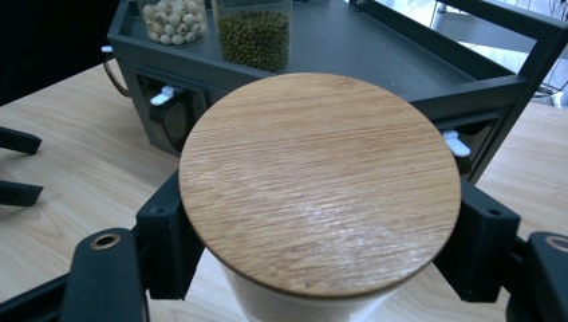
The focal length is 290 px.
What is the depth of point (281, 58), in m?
0.24
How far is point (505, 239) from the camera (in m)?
0.06
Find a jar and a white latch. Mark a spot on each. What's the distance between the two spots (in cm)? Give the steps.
Jar: at (174, 18), depth ≈ 26.6 cm
White latch: at (460, 150), depth ≈ 18.9 cm
Difference in the image plane ≈ 24.8 cm
Depth difference = 26.6 - 18.9 = 7.7 cm
Distance = sqrt(difference in the image plane^2 + depth difference^2) = sqrt(24.8^2 + 7.7^2) = 26.0 cm
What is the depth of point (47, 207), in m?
0.28
